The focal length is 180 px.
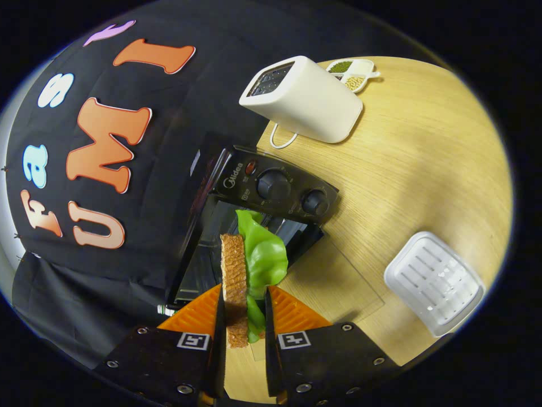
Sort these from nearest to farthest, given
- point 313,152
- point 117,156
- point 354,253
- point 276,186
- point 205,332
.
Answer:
point 205,332
point 276,186
point 354,253
point 313,152
point 117,156

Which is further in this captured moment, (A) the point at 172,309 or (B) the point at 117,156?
(B) the point at 117,156

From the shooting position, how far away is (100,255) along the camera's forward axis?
23.15 inches

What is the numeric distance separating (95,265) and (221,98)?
43.30 inches

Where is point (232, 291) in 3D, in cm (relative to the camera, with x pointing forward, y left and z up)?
(11.4, 2.5, -7.1)

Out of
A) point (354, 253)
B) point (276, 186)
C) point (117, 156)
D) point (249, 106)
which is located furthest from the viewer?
point (117, 156)

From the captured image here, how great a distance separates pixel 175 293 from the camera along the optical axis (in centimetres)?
23.8

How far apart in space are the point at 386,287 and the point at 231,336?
0.191 m

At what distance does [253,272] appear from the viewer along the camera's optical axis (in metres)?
0.125

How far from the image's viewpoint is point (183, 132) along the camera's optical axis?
19.86 inches

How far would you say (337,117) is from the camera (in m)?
0.246

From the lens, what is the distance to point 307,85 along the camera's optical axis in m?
0.201

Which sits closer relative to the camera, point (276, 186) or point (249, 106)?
point (276, 186)

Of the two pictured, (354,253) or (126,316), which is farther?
(126,316)

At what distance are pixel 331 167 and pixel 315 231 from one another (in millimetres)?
143

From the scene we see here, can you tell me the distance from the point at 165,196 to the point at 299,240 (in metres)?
0.545

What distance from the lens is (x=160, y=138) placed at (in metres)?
0.483

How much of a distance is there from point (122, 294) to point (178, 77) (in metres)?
1.198

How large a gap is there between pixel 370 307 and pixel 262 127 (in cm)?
63.6

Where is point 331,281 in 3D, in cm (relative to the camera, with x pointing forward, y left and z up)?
(24.0, -9.3, -12.7)

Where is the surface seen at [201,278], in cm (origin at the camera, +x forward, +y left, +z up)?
(32.8, 13.7, -17.7)

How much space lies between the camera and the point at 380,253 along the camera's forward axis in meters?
0.204

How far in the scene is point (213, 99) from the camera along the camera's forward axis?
18.94 inches
